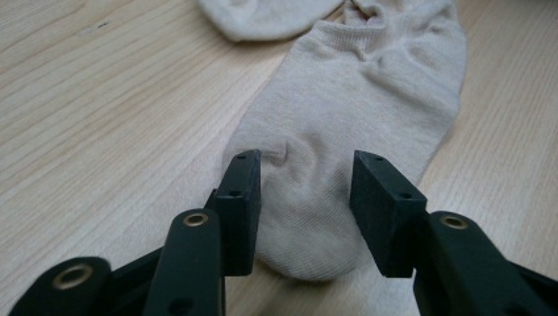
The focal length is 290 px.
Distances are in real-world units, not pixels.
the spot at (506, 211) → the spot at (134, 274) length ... 13.9 cm
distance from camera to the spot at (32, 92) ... 12.9 cm
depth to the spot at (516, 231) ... 11.5 cm
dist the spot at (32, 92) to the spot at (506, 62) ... 24.6 cm
